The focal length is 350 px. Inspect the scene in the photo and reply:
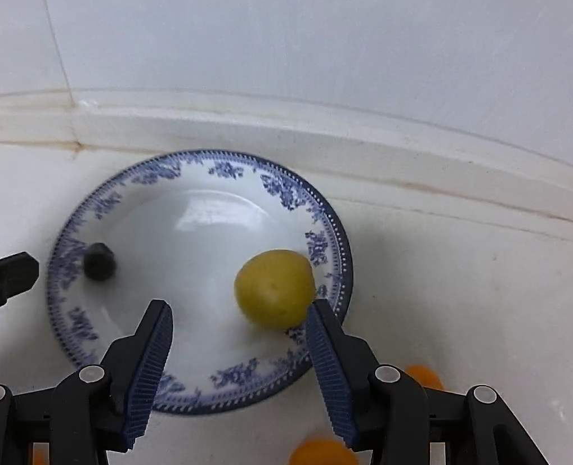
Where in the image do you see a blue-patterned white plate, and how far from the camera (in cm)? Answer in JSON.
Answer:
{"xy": [200, 222], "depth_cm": 26.2}

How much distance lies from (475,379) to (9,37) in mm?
500

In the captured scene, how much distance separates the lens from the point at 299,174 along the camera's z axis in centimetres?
30.9

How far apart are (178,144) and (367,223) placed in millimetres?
182

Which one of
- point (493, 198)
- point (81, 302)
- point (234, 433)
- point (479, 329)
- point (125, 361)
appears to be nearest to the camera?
point (125, 361)

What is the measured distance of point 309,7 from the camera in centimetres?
20.9

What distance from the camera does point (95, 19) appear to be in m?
0.215

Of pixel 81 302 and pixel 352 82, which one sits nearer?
pixel 81 302

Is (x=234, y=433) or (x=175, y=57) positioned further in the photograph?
(x=175, y=57)

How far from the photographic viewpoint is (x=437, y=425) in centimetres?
6.5

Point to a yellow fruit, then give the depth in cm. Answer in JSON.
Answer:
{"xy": [274, 289], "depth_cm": 18.8}

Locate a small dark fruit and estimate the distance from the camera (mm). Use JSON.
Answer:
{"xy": [99, 261], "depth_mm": 211}

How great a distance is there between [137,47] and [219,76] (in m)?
0.075

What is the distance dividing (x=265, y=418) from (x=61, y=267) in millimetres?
176

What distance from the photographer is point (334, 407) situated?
77 mm

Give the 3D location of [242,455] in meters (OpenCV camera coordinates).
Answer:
(-0.020, 0.128, 0.169)

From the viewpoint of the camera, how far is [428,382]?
7.05 inches

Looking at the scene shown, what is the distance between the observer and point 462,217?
0.299 meters

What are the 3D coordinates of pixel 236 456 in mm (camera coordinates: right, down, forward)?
(-24, 129, 168)

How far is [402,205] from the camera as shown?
298 mm
